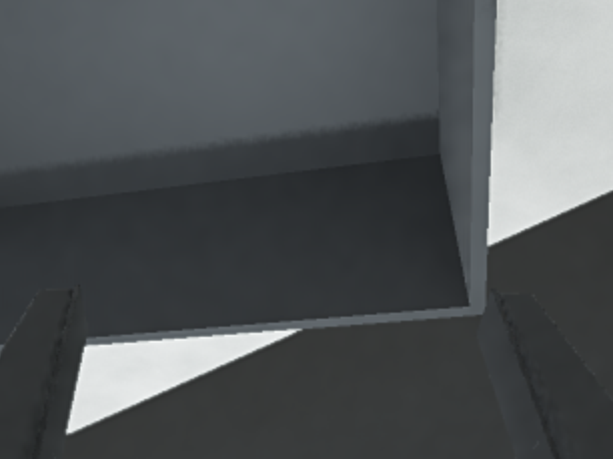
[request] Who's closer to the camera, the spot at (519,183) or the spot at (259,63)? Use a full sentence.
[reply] Depth-wise, of the spot at (519,183) and the spot at (259,63), the nearer is the spot at (259,63).
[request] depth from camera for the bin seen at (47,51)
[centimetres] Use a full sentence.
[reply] The picture puts the bin seen at (47,51) at a depth of 27.3cm.
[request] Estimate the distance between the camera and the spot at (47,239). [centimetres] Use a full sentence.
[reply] The picture puts the spot at (47,239) at a depth of 31.0cm.
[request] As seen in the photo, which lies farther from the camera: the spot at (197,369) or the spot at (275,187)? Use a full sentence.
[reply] Ranking the spot at (197,369) and the spot at (275,187) by depth, the farther comes out as the spot at (197,369).
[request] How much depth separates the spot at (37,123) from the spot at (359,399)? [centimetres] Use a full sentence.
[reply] The difference in camera distance, the spot at (359,399) minus the spot at (37,123), is 45.4cm.
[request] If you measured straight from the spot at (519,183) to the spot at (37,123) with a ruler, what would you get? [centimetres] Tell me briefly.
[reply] The spot at (519,183) and the spot at (37,123) are 20.7cm apart.
